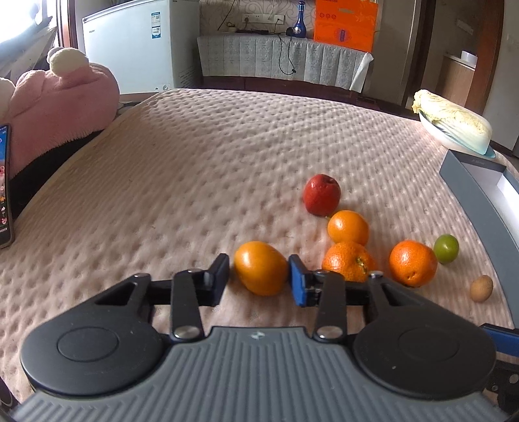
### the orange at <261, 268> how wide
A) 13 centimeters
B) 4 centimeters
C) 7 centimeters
B

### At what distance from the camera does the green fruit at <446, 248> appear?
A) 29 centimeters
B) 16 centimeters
B

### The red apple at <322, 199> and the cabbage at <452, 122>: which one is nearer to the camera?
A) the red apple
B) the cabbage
A

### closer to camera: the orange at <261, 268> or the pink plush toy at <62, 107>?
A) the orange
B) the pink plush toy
A

